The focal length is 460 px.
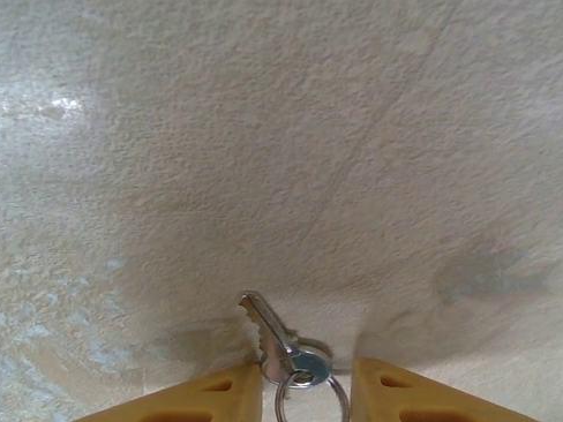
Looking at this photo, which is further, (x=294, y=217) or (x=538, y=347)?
(x=538, y=347)

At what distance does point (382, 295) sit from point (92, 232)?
0.048 meters

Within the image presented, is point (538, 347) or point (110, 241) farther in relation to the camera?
point (538, 347)

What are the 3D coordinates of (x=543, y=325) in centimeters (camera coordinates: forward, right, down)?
(8.6, 5.2, 2.3)

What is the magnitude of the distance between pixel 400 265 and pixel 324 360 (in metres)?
0.027

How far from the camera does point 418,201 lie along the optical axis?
65 mm

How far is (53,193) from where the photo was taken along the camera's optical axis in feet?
0.204

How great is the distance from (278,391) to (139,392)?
2.9cm

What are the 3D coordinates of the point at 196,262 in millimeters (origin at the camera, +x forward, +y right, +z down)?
(71, -13, 8)

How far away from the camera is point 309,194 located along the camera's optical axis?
64mm

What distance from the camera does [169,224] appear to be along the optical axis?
66mm

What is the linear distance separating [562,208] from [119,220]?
66mm

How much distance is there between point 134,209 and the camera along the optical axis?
0.064 metres

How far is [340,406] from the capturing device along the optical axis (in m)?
0.100

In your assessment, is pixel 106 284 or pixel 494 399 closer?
pixel 106 284

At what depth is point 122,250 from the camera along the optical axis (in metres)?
0.069

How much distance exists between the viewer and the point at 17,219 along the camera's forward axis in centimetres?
6.5

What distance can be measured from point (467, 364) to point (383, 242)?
4.4 centimetres

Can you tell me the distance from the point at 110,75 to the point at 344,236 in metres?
0.039

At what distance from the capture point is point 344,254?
7.2 cm

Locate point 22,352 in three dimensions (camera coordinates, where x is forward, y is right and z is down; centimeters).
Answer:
(8.4, -4.7, 2.6)
